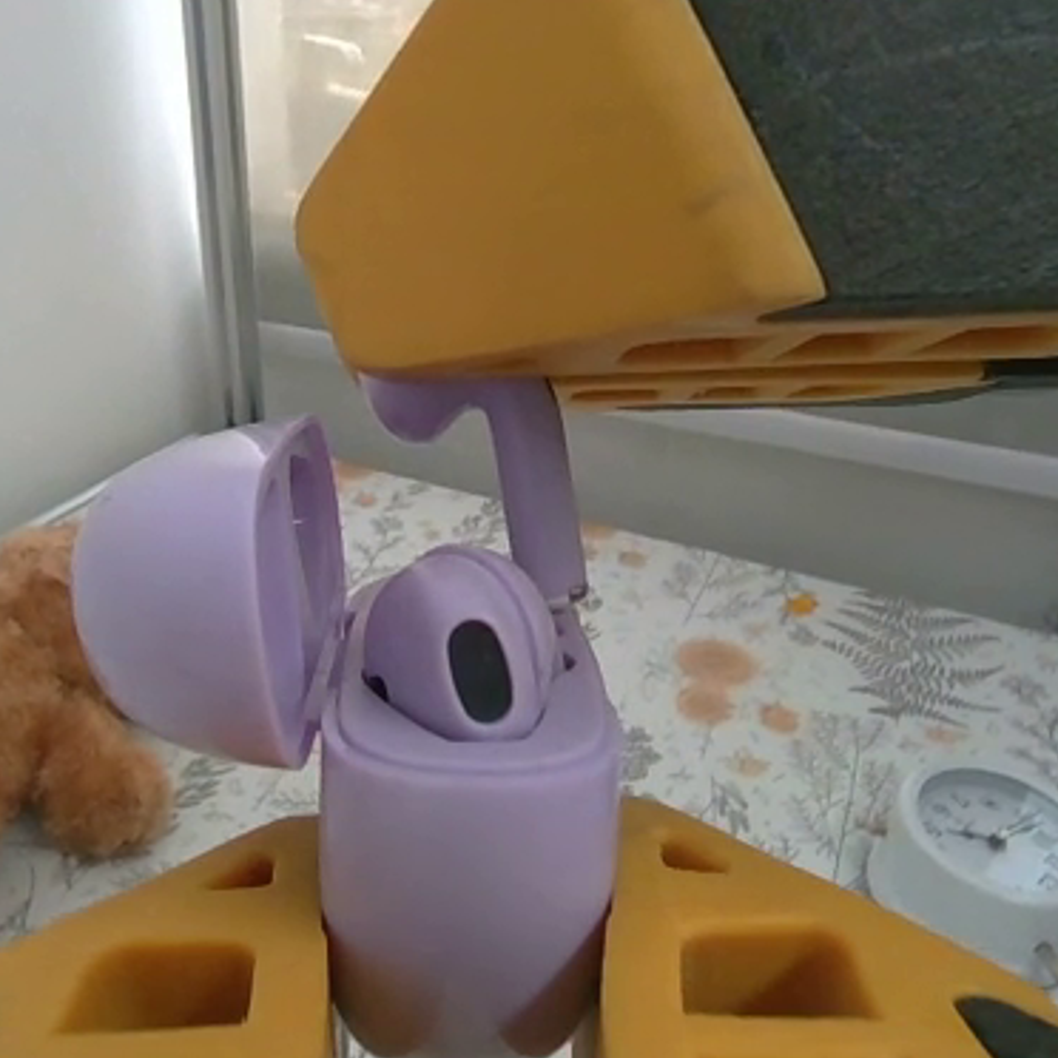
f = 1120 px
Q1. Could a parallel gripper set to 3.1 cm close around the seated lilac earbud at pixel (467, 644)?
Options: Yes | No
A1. Yes

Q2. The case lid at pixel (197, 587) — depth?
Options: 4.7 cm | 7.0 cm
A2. 7.0 cm

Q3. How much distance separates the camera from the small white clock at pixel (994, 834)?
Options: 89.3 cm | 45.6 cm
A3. 45.6 cm

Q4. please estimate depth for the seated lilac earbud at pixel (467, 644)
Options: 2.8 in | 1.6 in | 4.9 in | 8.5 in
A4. 2.8 in

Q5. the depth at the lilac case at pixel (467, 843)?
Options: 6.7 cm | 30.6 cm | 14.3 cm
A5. 6.7 cm

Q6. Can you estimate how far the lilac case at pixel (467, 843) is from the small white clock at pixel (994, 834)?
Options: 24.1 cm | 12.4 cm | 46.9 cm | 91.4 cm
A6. 46.9 cm

